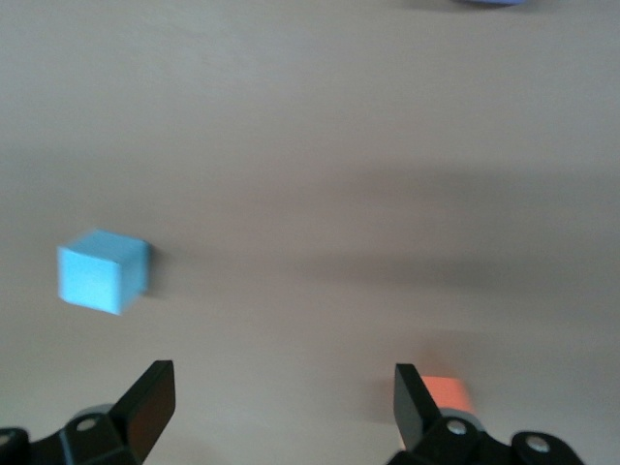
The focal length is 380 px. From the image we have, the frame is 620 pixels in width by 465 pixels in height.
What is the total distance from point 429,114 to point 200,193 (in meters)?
0.24

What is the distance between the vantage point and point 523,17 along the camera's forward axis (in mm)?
315

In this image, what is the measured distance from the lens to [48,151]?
1.302 ft

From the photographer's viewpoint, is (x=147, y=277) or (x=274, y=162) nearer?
(x=274, y=162)

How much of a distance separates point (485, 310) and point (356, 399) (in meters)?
0.19

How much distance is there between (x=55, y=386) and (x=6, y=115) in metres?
0.36

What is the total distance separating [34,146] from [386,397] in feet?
1.62

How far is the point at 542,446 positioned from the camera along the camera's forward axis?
0.09 m

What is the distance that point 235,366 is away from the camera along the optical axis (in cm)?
47.2

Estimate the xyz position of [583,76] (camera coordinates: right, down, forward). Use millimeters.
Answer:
(237, -138, 325)

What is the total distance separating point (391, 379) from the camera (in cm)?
45.5

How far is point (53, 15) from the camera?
1.150 ft

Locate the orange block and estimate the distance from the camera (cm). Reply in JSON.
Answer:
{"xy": [448, 392], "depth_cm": 42.7}

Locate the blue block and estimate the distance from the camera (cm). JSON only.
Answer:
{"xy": [102, 270], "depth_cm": 37.3}

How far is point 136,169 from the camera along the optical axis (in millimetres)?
395

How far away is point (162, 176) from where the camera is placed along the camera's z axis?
15.54 inches

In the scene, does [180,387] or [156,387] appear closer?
[156,387]

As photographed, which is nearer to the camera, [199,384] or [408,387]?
[408,387]

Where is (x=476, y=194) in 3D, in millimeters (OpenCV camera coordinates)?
(162, -39, 369)
